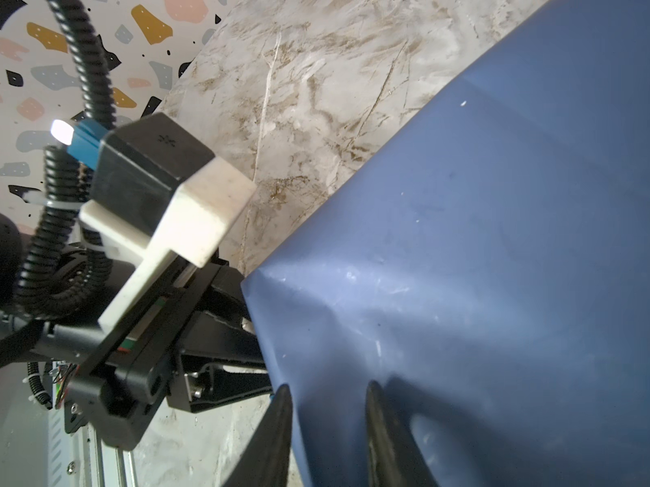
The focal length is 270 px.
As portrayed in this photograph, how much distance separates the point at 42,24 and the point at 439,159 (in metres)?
0.57

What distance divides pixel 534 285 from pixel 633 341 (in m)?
0.02

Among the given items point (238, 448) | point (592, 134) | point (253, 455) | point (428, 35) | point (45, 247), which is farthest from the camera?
point (428, 35)

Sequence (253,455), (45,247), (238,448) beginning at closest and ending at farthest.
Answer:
1. (253,455)
2. (45,247)
3. (238,448)

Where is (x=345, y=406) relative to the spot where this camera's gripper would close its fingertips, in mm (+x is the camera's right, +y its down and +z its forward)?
(7, 5, 4)

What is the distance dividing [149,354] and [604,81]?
196 millimetres

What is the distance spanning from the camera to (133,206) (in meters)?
0.09

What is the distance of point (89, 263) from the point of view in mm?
133

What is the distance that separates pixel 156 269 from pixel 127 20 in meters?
0.51

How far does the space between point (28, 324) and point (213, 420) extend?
0.14 meters

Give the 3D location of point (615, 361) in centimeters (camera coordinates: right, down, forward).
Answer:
(7.5, 2.9, 7.0)

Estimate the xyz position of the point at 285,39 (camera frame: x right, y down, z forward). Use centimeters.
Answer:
(-4.7, -22.9, 32.5)

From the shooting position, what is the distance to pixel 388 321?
10.1 centimetres

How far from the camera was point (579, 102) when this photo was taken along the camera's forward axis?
0.09 metres

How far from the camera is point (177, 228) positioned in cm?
9.5

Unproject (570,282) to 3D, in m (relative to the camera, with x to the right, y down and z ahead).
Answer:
(0.071, 0.011, 0.078)

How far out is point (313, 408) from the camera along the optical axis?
0.336 ft

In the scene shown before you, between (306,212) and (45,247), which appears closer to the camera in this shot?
(45,247)

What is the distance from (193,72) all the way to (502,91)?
457 millimetres

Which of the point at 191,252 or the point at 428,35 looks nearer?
the point at 191,252

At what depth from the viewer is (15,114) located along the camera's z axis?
421 millimetres

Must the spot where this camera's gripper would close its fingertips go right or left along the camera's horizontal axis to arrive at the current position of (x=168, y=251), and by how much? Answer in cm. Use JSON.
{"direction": "left", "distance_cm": 5.8}

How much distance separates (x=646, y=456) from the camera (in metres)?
0.06

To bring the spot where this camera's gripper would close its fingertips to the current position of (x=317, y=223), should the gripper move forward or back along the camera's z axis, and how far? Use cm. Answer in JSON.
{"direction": "forward", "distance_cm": 3.6}

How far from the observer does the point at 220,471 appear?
0.20 m

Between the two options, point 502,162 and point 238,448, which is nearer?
point 502,162

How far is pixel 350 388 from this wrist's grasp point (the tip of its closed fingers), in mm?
10
